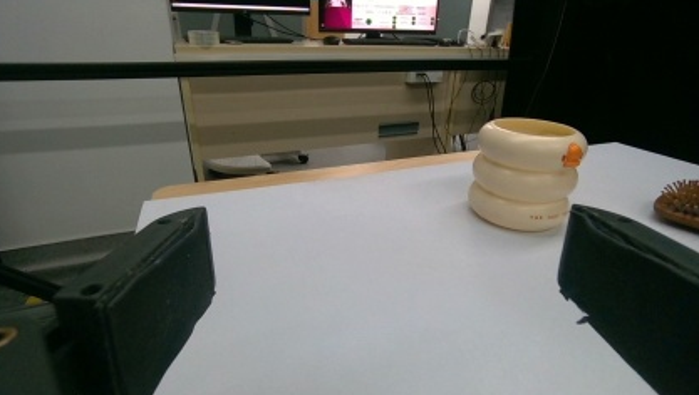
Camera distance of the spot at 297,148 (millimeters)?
1580 millimeters
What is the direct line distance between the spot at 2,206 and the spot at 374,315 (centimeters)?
153.9 centimeters
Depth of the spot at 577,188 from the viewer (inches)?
19.3 inches
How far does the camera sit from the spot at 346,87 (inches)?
59.9 inches
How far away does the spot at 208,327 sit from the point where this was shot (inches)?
9.6 inches
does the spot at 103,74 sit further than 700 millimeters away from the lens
Yes
